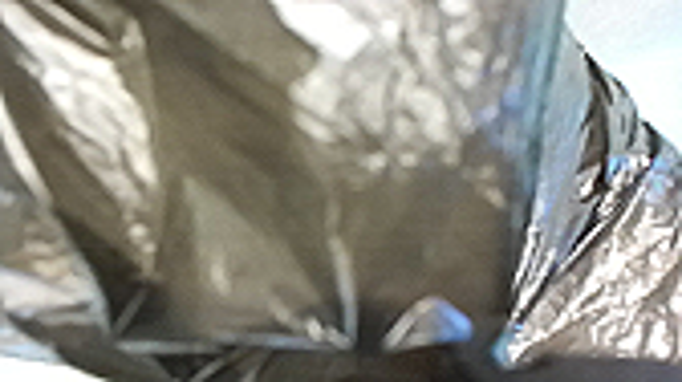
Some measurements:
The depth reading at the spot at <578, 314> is 13cm.
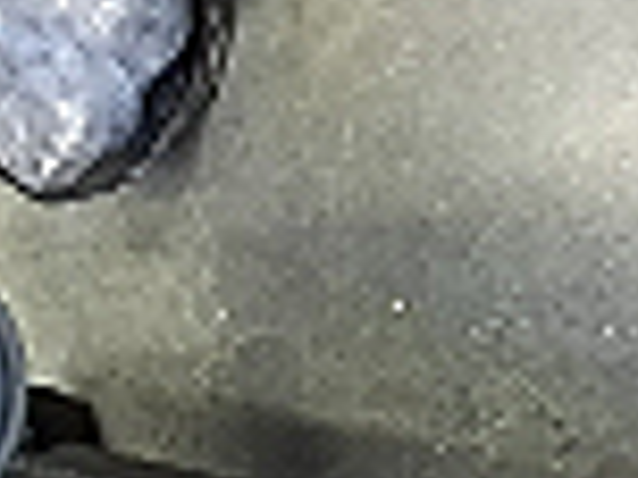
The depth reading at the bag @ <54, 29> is 50cm.
